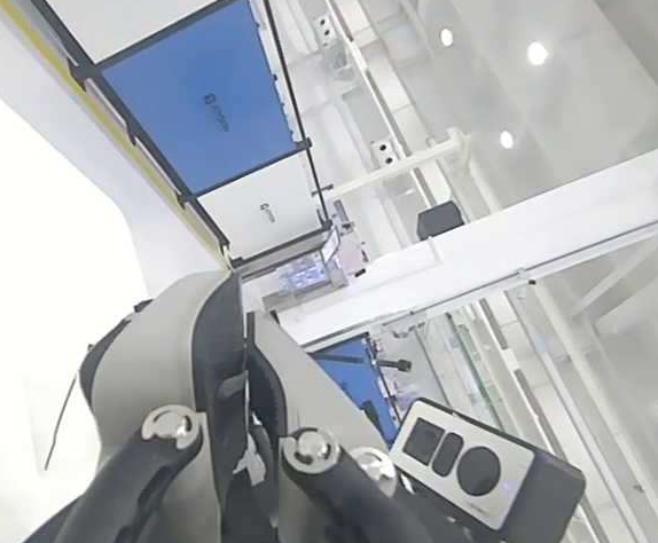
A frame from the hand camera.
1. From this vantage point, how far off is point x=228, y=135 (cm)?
Its depth is about 322.3 centimetres.
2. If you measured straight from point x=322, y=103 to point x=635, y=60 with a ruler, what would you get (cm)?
Roughly 278.9 centimetres.
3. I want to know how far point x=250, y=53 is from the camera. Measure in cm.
It's about 278.4 centimetres away.
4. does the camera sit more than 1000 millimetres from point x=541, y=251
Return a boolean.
True
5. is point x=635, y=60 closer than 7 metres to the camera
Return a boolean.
True
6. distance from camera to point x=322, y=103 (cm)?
Looks like 546.4 centimetres.
